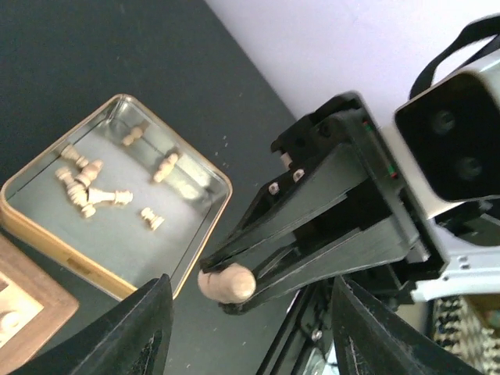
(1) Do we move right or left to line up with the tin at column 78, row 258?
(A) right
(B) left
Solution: (B)
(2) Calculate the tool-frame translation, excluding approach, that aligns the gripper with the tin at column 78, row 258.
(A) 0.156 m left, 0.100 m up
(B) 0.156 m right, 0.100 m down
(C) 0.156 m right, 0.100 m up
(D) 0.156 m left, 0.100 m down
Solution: (D)
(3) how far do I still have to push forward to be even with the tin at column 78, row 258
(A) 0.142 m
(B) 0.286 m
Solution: (A)
